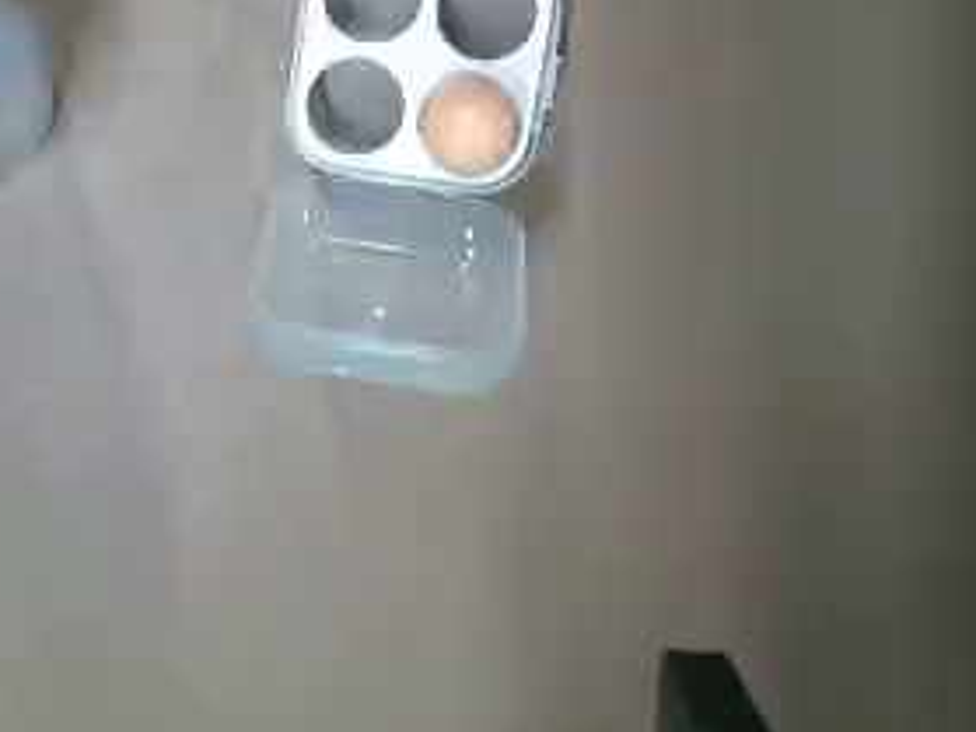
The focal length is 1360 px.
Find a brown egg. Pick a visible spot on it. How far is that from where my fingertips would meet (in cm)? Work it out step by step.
Where the fingertips would meet: pixel (266, 670), depth ~ 15.6 cm
Brown egg: pixel (467, 124), depth ~ 54.5 cm
Forward = object depth - fingertip depth = 54.5 - 15.6 = 38.9 cm
Right of the fingertips ~ 6.0 cm
Down from the fingertips ~ -9.3 cm
Total distance = sqrt(forward**2 + right**2 + down**2) = sqrt(38.9**2 + 6.0**2 + (-9.3)**2) = 40.4 cm
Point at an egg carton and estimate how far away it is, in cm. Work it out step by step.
Pixel: (407, 8)
Edge pixels: (294, 41), (554, 75)
Size in the image = sqrt((554 - 294)**2 + (75 - 41)**2) = 262 px
Real size ~ 10.8 cm
Distance = focal length * real size / size in the image = 1360 * 10.8 / 262 = 56.1 cm
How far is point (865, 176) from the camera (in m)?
0.589
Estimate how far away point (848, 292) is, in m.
0.602
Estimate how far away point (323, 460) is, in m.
0.634
